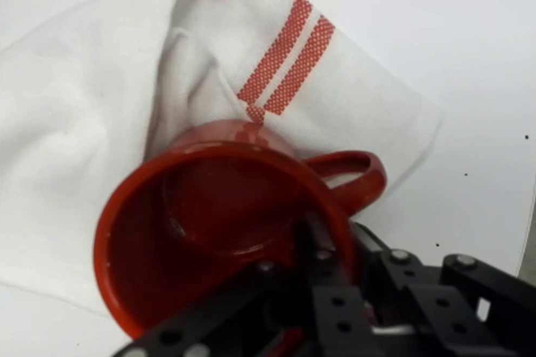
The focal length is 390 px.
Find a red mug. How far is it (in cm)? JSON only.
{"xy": [201, 213], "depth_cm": 21.0}
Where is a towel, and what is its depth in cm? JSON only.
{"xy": [132, 70], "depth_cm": 16.4}
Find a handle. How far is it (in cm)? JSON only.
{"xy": [359, 191], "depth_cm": 15.6}
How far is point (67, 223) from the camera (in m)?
0.20
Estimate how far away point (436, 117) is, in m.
0.20
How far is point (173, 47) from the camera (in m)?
0.16
